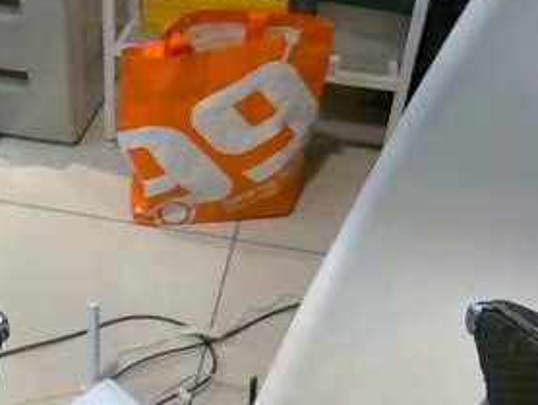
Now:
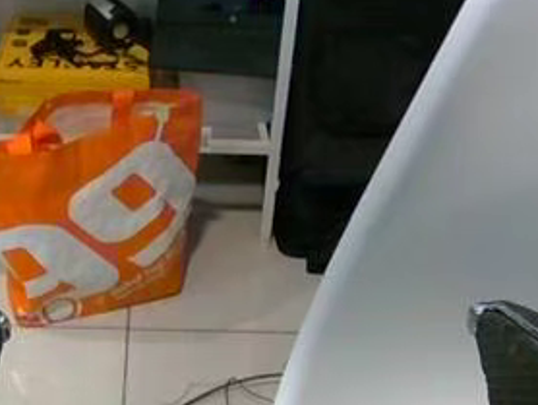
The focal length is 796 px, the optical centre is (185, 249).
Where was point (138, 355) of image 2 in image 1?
[239, 263]
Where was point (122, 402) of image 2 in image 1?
[217, 300]
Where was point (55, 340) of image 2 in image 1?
[165, 239]
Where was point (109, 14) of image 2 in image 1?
out of view
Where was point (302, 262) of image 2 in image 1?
hidden
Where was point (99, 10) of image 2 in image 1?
out of view
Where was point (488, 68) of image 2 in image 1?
out of view
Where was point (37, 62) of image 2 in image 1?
out of view
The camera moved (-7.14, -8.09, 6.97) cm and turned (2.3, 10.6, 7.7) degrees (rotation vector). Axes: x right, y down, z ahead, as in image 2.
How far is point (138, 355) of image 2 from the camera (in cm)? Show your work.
Match in image 1: (239, 263)
Lens distortion: small
With the camera's turn undone = (239, 263) rotated by (-2.3, -10.6, -7.7) degrees = (95, 298)
Parallax in y = 298 − 355 = -57 px
Pixels from centre = 298 − 249 = 49 px
Depth = (focal length × move down − pixels from centre × move ahead) / parallax = (796 × (-8.09) − 49 × 6.97) / (-57) = (-6439.64 − 341.53) / (-57) = -6781.17 / (-57) = 119.0 cm
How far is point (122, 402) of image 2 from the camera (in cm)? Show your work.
Match in image 1: (217, 300)
Lens distortion: small
With the camera's turn undone = (217, 300) rotated by (-2.3, -10.6, -7.7) degrees = (78, 338)
Parallax in y = 338 − 402 = -64 px
Pixels from centre = 338 − 249 = 89 px
Depth = (focal length × move down − pixels from centre × move ahead) / parallax = (796 × (-8.09) − 89 × 6.97) / (-64) = (-6439.64 − 620.33) / (-64) = -7059.97 / (-64) = 110.3 cm
